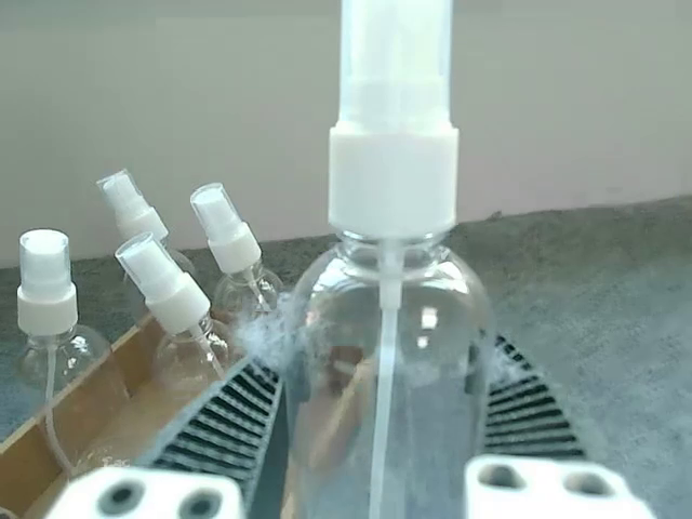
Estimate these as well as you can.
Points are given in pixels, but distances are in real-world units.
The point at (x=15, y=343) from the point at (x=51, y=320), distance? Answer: 20.6 centimeters.
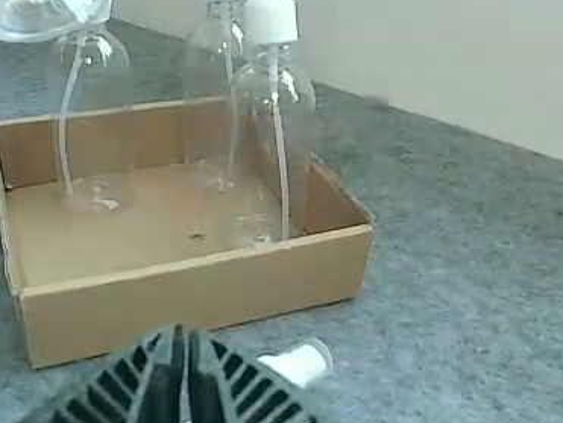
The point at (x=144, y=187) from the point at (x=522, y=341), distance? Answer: 21.3 centimeters.
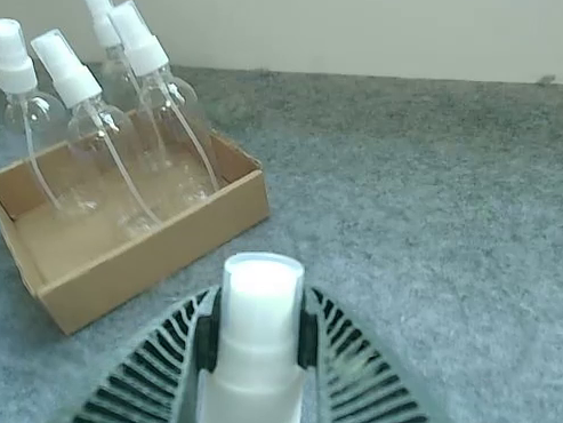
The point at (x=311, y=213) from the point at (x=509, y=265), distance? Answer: 13.0 centimeters.
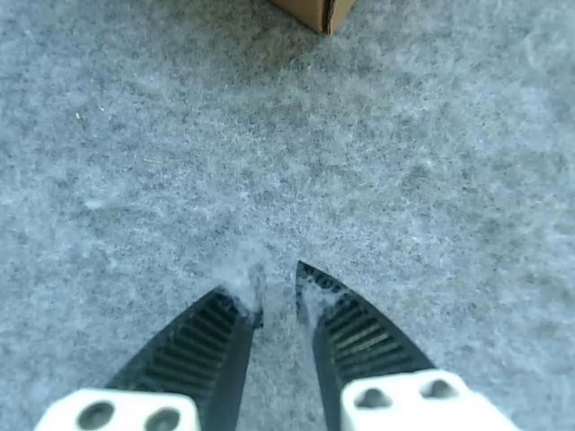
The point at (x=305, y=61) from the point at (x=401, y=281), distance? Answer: 7.7 centimeters.
